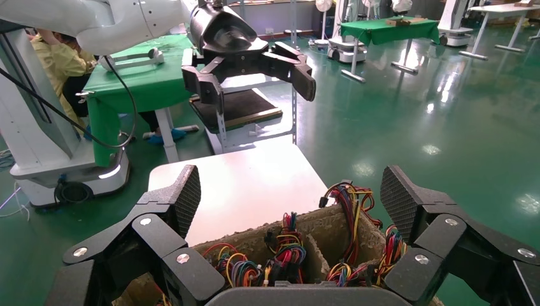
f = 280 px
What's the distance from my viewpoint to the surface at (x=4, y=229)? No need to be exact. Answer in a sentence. The surface at (x=4, y=229) lies at roughly 6 ft from the camera.
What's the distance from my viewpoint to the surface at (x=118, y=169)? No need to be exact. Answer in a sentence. The surface at (x=118, y=169) lies at roughly 7 ft from the camera.
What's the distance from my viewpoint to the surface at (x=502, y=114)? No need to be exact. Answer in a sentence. The surface at (x=502, y=114) lies at roughly 9 ft from the camera.
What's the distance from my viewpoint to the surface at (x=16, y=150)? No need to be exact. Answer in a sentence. The surface at (x=16, y=150) lies at roughly 6 ft from the camera.
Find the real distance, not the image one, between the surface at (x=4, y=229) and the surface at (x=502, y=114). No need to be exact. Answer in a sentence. A string stretched from the surface at (x=4, y=229) to the surface at (x=502, y=114) would measure 14 ft.
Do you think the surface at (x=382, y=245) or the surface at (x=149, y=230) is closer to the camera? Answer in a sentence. Of the surface at (x=382, y=245) and the surface at (x=149, y=230), nearest the camera position is the surface at (x=149, y=230).
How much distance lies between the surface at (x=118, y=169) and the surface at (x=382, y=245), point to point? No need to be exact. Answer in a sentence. The straight-line distance between the surface at (x=118, y=169) and the surface at (x=382, y=245) is 7 ft.
